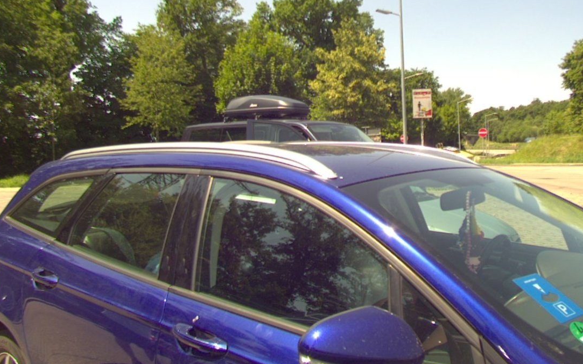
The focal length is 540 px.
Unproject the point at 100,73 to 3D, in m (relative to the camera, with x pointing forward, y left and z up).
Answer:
(39.13, 13.74, 7.64)

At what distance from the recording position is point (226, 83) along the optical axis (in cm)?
3504

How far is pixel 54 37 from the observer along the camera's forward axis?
30.3 metres

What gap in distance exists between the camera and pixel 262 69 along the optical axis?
1358 inches

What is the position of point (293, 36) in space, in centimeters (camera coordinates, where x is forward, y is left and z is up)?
(7160, -35, 1924)

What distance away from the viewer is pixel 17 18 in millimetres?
31317

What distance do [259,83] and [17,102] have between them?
44.8 ft

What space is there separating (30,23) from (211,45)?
22041mm

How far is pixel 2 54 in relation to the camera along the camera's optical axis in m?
26.6

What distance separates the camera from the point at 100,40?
134 feet

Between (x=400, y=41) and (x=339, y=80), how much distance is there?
15.7 ft

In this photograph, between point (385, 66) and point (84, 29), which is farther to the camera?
point (84, 29)

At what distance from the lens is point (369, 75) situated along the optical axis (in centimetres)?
2414

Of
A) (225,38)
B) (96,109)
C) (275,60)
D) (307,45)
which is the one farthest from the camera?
(307,45)

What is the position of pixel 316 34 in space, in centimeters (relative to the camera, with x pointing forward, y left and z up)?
(7026, -336, 1914)

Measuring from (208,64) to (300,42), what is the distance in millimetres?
27407

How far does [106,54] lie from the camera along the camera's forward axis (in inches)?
1572

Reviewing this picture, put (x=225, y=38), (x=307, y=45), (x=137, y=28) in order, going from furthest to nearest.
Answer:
(x=307, y=45) > (x=225, y=38) > (x=137, y=28)

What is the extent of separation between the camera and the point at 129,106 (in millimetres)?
38495

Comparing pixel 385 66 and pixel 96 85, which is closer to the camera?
pixel 385 66

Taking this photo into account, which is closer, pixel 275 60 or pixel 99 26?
pixel 275 60

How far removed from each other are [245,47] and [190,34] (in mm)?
14109

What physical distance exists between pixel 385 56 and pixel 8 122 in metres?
19.1
